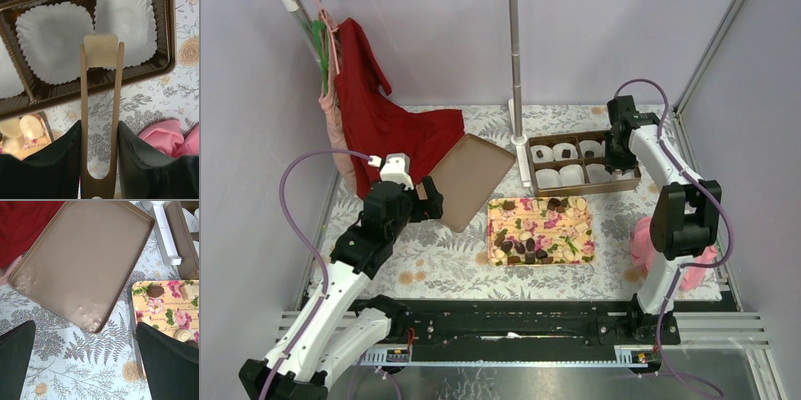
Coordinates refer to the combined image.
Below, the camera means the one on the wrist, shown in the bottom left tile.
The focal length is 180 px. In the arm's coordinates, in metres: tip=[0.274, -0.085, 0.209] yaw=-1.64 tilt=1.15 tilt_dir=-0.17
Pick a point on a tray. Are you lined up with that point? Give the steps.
Tray: pixel (198, 325)
Spot straight below the gripper: (66, 339)
Error right in the image ≈ 0.295 m
Error up in the image ≈ 0.033 m
Image right, in the arm's axes = (cos(yaw), sin(yaw)) = (cos(-1.64), sin(-1.64)) = (-0.069, -0.998)
Image up, in the arm's axes = (-sin(yaw), cos(yaw)) = (0.998, -0.069)
Move = error right · image right + error up · image up = 0.295 · (-0.069, -0.998) + 0.033 · (0.998, -0.069) = (0.013, -0.297) m
Target = tip + move = (0.274, -0.085) + (0.013, -0.297) = (0.287, -0.382) m
Distance to move = √(0.013² + (-0.297)²) = 0.297 m
Lined up (within 0.02 m)? 0.297 ≥ 0.02, so no
